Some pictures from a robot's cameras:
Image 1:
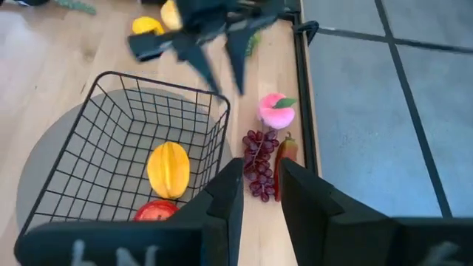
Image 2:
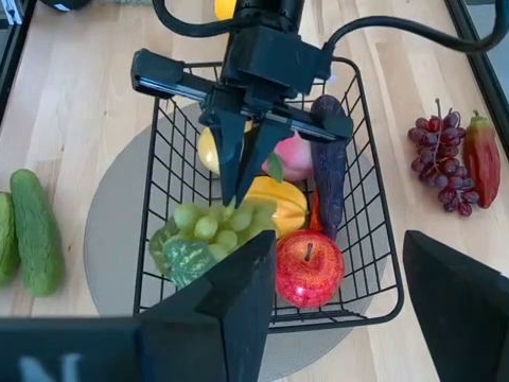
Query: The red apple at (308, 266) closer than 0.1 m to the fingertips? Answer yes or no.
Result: No
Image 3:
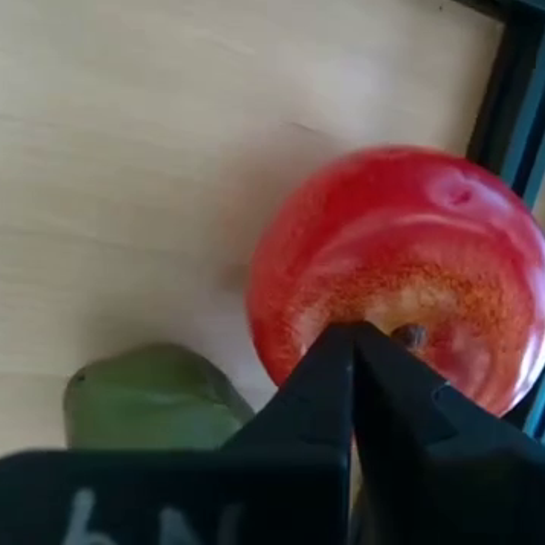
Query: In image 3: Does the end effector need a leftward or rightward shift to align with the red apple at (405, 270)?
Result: Right
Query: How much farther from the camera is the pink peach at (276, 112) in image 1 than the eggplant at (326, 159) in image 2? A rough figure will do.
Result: 0.09 m
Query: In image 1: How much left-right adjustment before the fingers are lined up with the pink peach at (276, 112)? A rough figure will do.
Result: 0.07 m to the right
